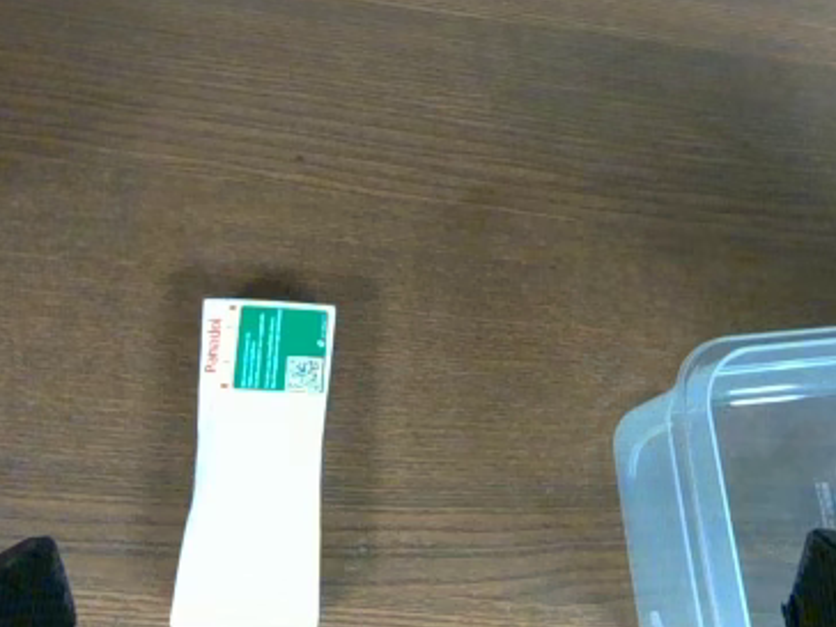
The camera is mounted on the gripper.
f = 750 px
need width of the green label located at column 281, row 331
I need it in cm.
Roughly 3.4 centimetres.
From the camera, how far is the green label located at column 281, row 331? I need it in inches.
Roughly 11.3 inches.
